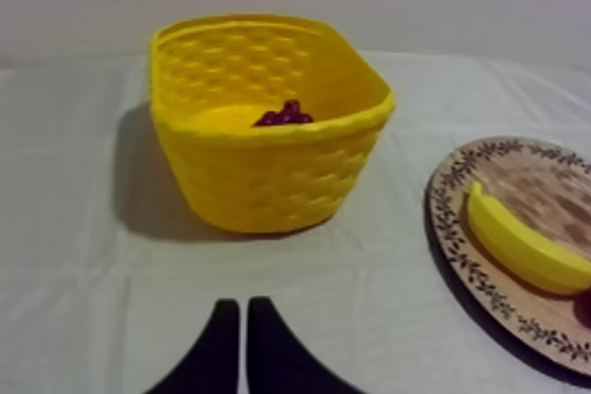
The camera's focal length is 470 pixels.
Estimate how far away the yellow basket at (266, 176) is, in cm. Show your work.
Real size ≈ 16.8 cm
Edges: (155, 123), (383, 123)
Apparent size = 383 − 155 = 228 px
Distance from the camera = focal length × real size / apparent size = 470 × 16.8 / 228 = 34.6 cm
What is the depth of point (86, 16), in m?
0.623
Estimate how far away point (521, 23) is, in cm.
63.6
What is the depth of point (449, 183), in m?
0.432
